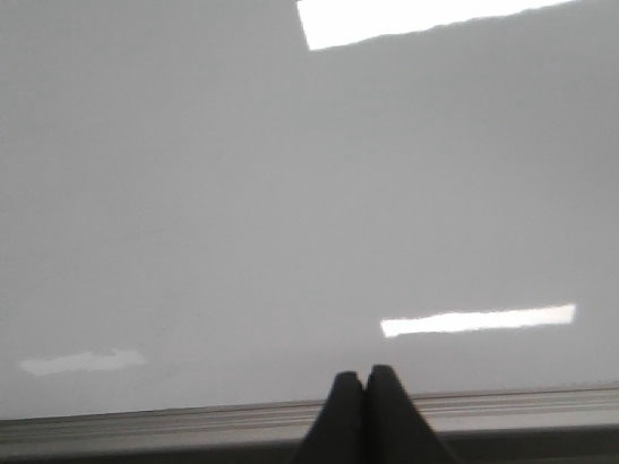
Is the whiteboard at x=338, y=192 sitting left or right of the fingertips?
left

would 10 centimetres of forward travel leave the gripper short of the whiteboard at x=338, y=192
yes

